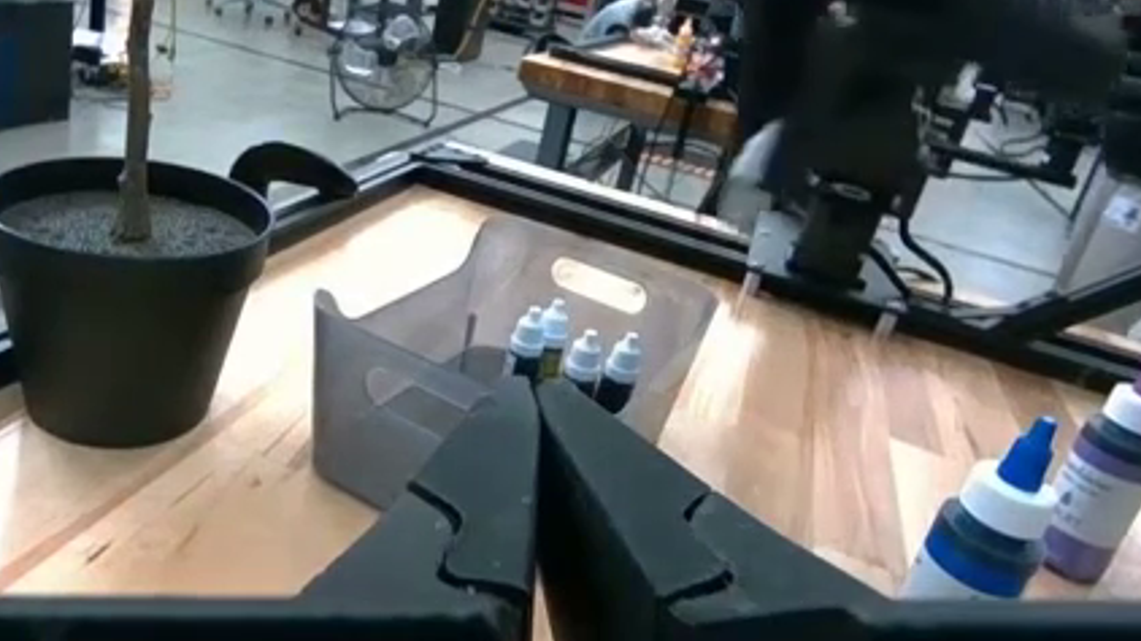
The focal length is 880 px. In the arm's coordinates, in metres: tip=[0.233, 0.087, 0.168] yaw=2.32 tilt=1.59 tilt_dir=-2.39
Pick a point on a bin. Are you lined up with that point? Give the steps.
Bin: at (406, 388)
Spot straight below the gripper: below the picture
Gap right in the picture ≈ -0.016 m
Gap up in the picture ≈ 0.219 m
Picture right, in the arm's axes = (cos(yaw), sin(yaw)) = (cos(2.32), sin(2.32)) = (-0.681, 0.732)
Picture up, in the arm's axes = (-sin(yaw), cos(yaw)) = (-0.732, -0.681)
Move = gap right × picture right + gap up × picture up = -0.016 × (-0.681, 0.732) + 0.219 × (-0.732, -0.681) = (-0.149, -0.161) m
New position = tip + move = (0.233, 0.087) + (-0.149, -0.161) = (0.084, -0.074) m
Distance to move = √((-0.149)² + (-0.161)²) = 0.219 m
Lined up (within 0.02 m)? 0.219 ≥ 0.02, so no
